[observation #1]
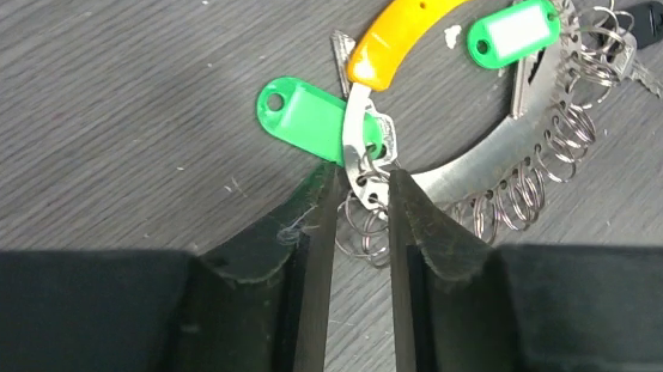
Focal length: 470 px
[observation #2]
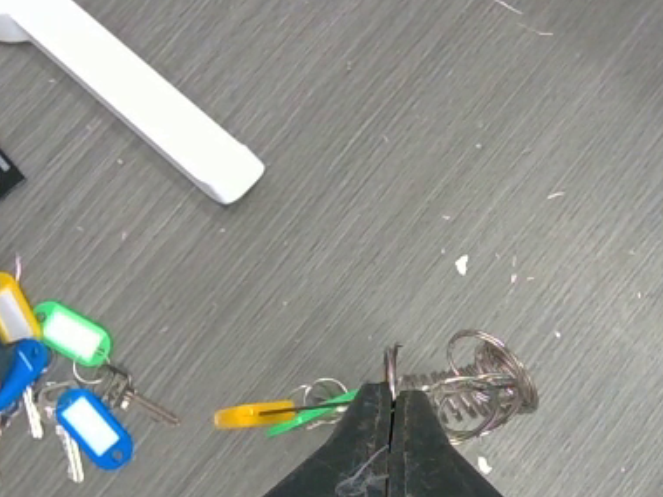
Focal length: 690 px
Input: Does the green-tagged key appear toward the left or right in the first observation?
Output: right
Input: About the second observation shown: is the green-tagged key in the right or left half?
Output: left
